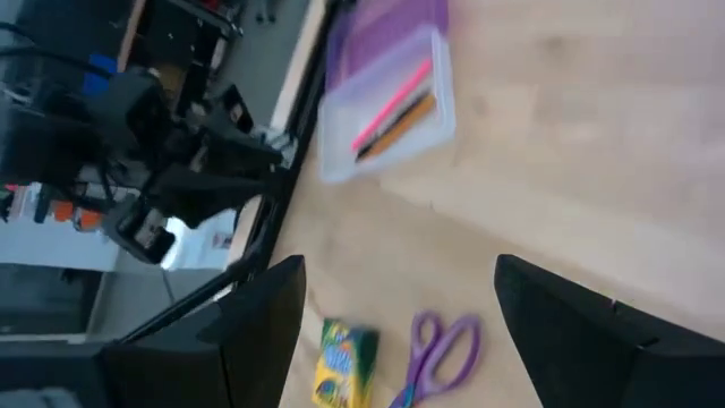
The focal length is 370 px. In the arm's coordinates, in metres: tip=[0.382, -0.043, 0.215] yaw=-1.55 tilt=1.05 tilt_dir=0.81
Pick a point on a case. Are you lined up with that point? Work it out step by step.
Case: pixel (391, 103)
Going straight down, the gripper lands at: (636, 296)
Gap right in the image ≈ -0.222 m
Gap up in the image ≈ 0.253 m
Image right, in the arm's axes = (cos(yaw), sin(yaw)) = (cos(-1.55), sin(-1.55)) = (0.021, -1.000)
Image up, in the arm's axes = (-sin(yaw), cos(yaw)) = (1.000, 0.021)
Move = gap right × image right + gap up × image up = -0.222 × (0.021, -1.000) + 0.253 × (1.000, 0.021) = (0.248, 0.227) m
Goal = tip + move = (0.382, -0.043) + (0.248, 0.227) = (0.630, 0.184) m
Length of the move = √(0.248² + 0.227²) = 0.336 m
Lined up (within 0.02 m)? 0.336 ≥ 0.02, so no
